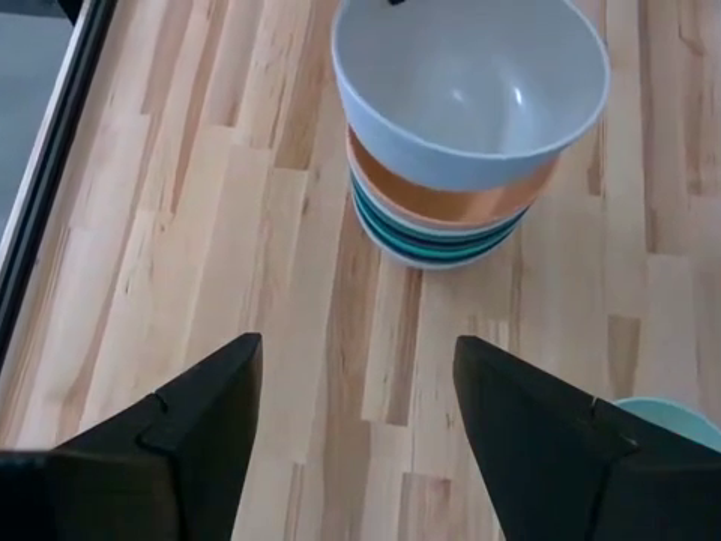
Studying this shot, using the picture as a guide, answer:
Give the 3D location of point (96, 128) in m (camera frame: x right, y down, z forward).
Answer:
(-0.307, -0.165, 0.542)

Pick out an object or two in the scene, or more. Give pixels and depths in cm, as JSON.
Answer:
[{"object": "peach bowl", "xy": [440, 199], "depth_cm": 30.8}]

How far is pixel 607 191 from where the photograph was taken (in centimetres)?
53.8

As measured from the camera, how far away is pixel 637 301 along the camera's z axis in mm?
504

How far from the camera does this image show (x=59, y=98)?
1.762ft

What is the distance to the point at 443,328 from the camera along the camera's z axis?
19.25 inches

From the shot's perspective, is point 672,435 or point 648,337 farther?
point 648,337

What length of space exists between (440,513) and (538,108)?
1.137ft

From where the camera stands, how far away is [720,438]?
0.39 metres

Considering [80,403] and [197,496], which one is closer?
[197,496]

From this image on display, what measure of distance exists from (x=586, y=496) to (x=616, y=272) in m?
0.50

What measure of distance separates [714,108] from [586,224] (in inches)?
8.37

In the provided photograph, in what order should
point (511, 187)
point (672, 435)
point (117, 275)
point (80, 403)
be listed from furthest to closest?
point (117, 275) > point (80, 403) > point (511, 187) > point (672, 435)

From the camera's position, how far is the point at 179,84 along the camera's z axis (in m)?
0.56

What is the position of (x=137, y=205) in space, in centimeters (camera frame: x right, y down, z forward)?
(-24.5, -7.2, 51.6)

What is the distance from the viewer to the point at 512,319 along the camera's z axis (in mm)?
494

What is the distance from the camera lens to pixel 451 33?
0.33 metres

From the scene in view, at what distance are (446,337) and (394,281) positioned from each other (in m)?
0.08
